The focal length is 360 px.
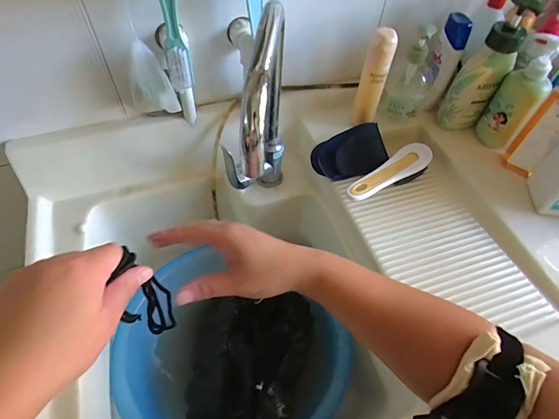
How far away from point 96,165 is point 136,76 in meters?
0.193

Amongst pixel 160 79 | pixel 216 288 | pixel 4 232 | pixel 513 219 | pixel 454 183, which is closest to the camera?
pixel 216 288

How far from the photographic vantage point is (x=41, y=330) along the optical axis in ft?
0.693

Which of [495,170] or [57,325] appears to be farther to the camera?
[495,170]

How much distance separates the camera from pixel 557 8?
567mm

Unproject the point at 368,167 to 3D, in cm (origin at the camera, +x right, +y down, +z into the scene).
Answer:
(15.1, -7.1, 61.1)

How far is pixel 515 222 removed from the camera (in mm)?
565

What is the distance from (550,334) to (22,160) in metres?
0.820

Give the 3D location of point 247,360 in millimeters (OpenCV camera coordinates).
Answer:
(-49, 231, 551)

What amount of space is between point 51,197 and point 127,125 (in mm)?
175

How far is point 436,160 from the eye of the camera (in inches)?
25.38

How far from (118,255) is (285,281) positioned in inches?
5.35

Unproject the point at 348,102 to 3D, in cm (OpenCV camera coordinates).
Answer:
(12.7, -19.7, 66.4)

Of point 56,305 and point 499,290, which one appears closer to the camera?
point 56,305

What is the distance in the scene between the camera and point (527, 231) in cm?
55.0

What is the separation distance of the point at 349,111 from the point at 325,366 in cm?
45.5

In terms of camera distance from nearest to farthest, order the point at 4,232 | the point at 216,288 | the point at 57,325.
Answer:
the point at 57,325, the point at 216,288, the point at 4,232

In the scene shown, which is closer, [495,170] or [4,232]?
[495,170]

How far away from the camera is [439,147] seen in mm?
646

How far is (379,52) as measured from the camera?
54.1cm

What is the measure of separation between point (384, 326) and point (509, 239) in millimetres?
375

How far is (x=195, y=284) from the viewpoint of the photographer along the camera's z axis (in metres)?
0.309

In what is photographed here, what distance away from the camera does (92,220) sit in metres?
0.601
